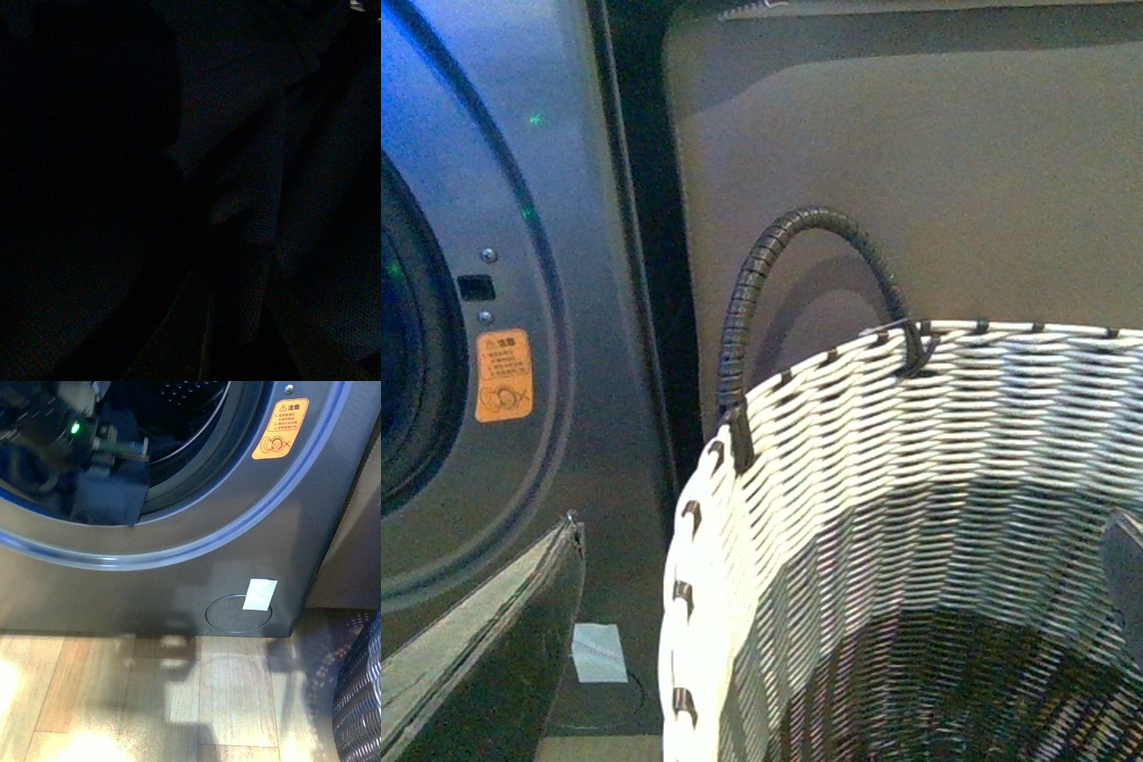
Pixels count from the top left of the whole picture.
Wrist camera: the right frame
Operator: So how far away from us is the woven basket at column 902, row 461 in this picture?
Robot: About 16.2 in.
Operator: which one closer to camera, point column 711, row 273 or point column 583, row 663?
Robot: Pretty sure it's point column 711, row 273.
Operator: Which object, point column 993, row 369 or point column 902, row 671, has more distance to the camera?
Robot: Point column 902, row 671 is further.
